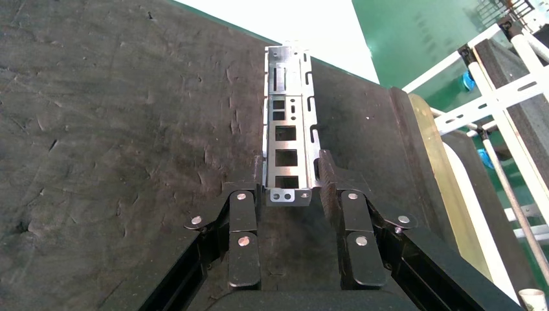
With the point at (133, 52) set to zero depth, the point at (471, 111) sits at 25 centimeters.
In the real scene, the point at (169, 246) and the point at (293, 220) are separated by 10 centimeters, point to point.
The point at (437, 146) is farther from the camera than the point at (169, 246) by 21 centimeters.
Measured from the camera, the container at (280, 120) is 19 centimeters away.
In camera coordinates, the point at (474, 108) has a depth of 42 centimeters.
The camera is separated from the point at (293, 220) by 18 centimeters.
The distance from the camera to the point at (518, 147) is 70 centimeters.
